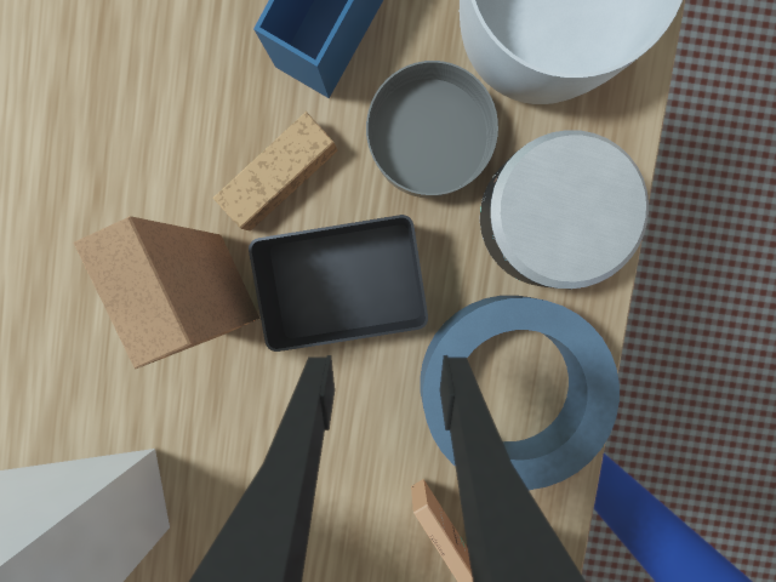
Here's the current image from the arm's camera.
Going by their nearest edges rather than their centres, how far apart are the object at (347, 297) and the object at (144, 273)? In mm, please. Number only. 12
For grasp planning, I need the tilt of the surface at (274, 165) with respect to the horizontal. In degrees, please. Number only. 0
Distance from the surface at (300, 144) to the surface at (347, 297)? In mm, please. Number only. 94
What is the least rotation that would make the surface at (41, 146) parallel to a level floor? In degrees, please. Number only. 0
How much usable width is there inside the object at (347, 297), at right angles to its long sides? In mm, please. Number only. 59
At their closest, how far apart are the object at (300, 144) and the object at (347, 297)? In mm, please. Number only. 15
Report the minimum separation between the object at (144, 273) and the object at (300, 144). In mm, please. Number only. 15
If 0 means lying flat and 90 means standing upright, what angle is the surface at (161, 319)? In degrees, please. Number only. 0
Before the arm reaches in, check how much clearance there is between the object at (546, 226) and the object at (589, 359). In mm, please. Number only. 8
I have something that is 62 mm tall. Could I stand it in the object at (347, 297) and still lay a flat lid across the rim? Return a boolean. false
